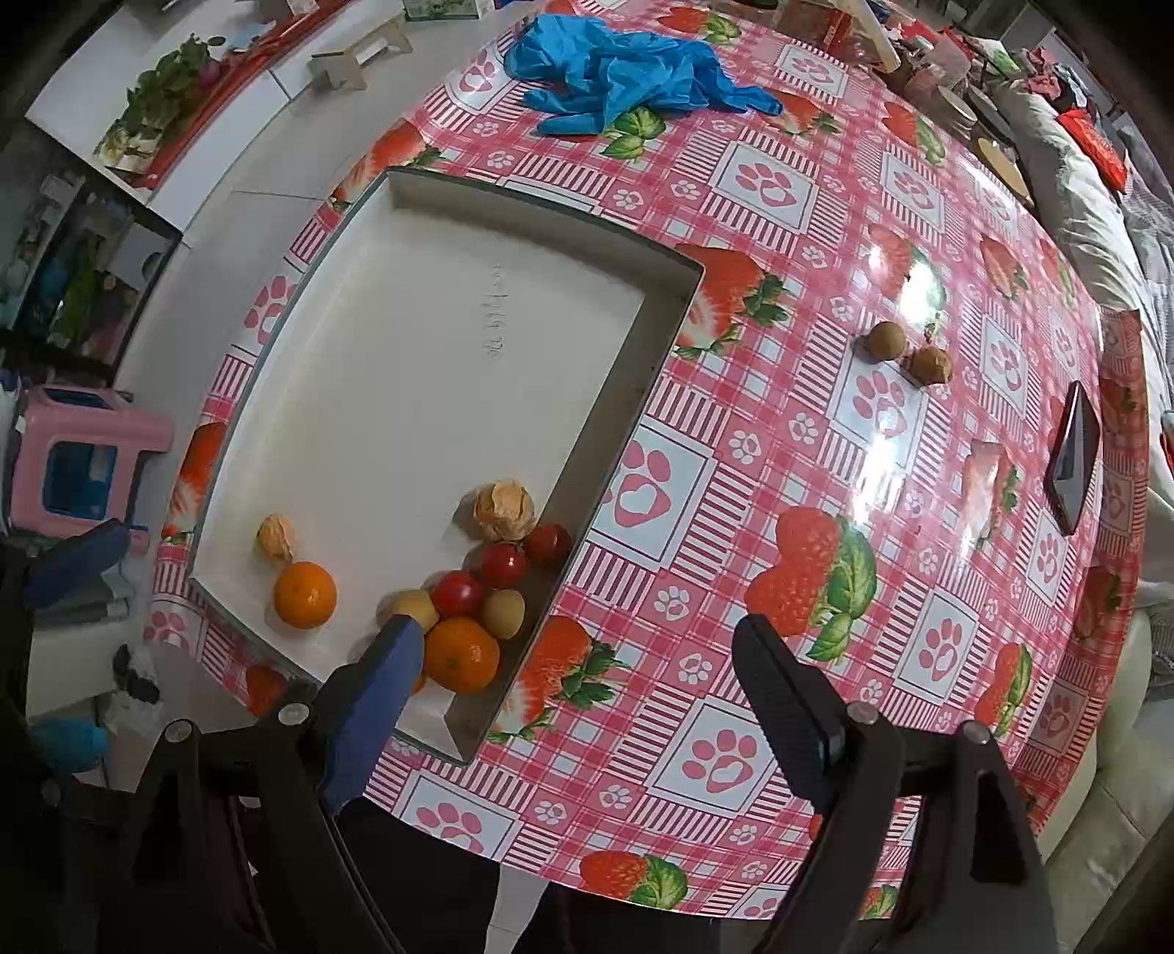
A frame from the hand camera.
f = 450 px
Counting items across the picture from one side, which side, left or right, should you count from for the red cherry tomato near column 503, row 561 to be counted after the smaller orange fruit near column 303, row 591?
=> Left
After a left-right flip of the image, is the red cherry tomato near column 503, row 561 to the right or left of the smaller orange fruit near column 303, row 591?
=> Left
